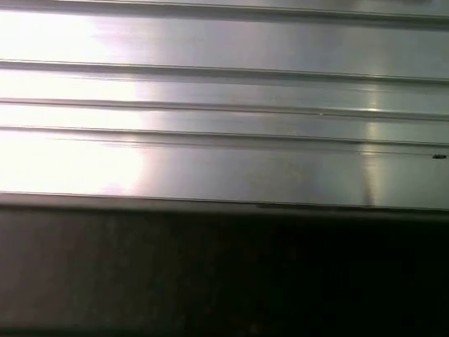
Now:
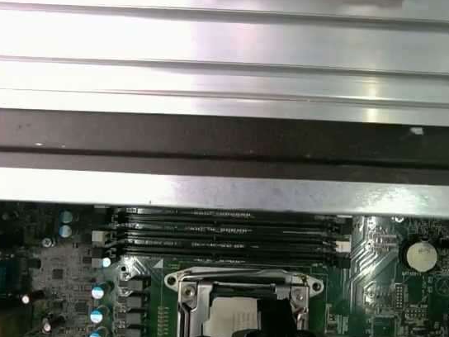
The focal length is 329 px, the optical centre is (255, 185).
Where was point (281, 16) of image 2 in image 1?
[286, 12]
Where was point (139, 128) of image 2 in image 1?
moved
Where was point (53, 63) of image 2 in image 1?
[13, 66]
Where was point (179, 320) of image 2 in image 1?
out of view
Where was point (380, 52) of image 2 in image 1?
[404, 56]
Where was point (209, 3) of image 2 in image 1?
out of view
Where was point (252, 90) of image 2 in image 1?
[250, 100]
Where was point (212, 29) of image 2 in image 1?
[203, 27]
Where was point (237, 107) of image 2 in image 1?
[231, 121]
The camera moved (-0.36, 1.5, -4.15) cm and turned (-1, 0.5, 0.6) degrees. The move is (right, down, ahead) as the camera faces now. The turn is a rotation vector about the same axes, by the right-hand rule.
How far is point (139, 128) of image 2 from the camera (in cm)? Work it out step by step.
Same point in image 1: it moved, so can't triangulate
Depth ≈ 6.4 cm
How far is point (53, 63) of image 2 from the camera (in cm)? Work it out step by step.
Same point in image 1: (13, 66)
Lens distortion: small
Without the rotation = (13, 66) rotated by (1, -0.5, -0.6) degrees = (6, 61)
Parallax in x = 6 - 53 = -47 px
Pixels from centre = 6 - 255 = -249 px
Depth = (focal length · move right - pixels from centre · move ahead) / parallax = (329 · (-0.36) - (-249) · (-4.15)) / (-47) = (-118.44 - 1033.35) / (-47) = -1151.79 / (-47) = 24.5 cm
